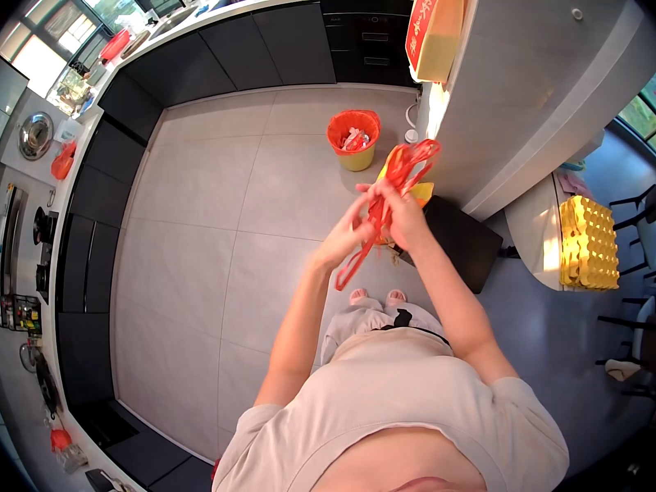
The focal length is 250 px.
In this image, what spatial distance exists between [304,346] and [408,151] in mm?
354

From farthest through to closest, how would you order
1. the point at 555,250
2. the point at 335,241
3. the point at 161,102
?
the point at 161,102 > the point at 555,250 > the point at 335,241

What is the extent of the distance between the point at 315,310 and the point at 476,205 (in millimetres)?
979

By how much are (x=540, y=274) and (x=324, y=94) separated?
5.783 feet

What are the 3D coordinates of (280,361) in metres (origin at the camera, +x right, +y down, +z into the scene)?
(-0.081, 0.192, 0.383)

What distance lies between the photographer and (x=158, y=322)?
1.51 meters

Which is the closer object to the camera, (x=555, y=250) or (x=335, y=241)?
(x=335, y=241)

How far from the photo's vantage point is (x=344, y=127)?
134.0 cm

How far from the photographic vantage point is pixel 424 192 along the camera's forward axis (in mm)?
856

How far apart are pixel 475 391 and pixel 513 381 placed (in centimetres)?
6.7

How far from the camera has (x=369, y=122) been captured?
1241 millimetres

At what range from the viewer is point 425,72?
1.584 feet

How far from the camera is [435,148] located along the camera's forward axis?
35.0cm

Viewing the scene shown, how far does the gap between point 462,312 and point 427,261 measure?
0.323 ft

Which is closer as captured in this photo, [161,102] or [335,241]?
[335,241]

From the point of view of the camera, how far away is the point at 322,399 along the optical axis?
23.5 cm

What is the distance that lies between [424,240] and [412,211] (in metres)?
0.05

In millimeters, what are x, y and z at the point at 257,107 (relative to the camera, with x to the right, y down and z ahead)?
(-576, -1110, 1758)

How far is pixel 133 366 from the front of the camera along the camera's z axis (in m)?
1.40

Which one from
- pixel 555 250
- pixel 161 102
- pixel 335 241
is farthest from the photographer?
pixel 161 102

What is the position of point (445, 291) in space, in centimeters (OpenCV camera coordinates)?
(17.8, 7.0, 35.0)

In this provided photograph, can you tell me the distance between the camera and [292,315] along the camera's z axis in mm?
421
